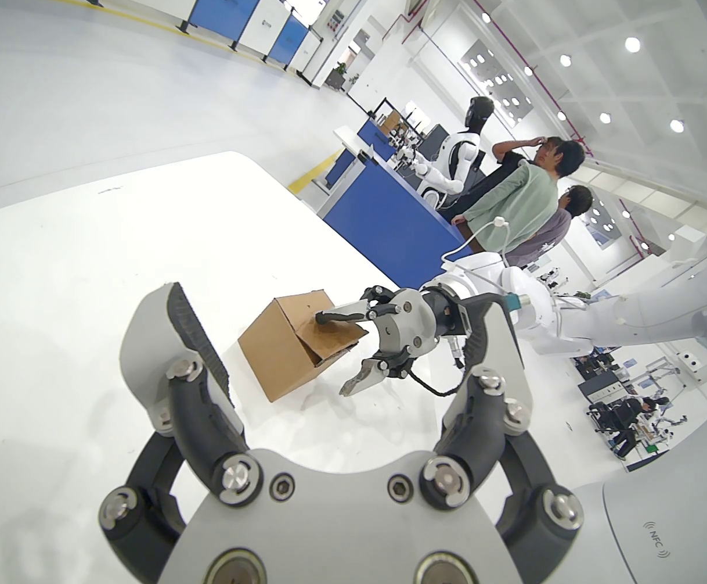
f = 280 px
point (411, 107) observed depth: 6.04 meters
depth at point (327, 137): 4.44 meters
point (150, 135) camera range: 1.55 meters
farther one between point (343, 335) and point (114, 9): point (114, 9)
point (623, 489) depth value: 0.34 meters
